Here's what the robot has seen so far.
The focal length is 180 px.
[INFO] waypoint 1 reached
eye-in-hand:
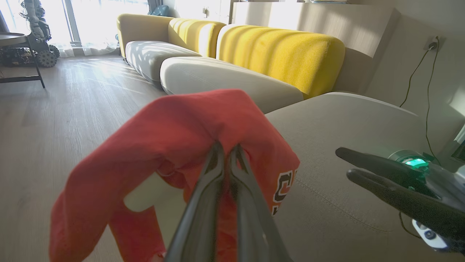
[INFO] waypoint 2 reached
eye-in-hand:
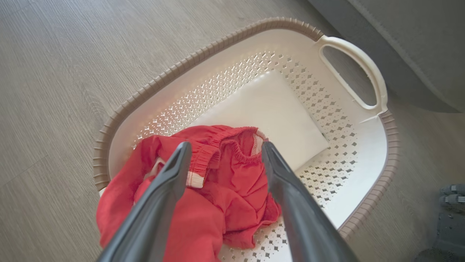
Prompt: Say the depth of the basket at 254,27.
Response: 203 mm.

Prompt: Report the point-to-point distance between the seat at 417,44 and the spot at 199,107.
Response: 335 mm.

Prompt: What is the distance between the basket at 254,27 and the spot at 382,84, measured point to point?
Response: 153 mm.

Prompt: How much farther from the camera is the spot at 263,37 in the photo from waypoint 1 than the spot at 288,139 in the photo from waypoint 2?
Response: 1101 mm.

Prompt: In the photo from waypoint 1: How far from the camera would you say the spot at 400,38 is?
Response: 1134 mm.

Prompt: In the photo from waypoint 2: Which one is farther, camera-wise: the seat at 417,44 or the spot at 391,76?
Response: The spot at 391,76.

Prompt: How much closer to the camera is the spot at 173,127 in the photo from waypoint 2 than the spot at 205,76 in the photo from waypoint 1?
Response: 927 mm.

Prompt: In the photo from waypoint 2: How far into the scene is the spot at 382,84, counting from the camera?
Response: 186 mm.

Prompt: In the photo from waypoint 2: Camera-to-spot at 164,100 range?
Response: 200 mm.

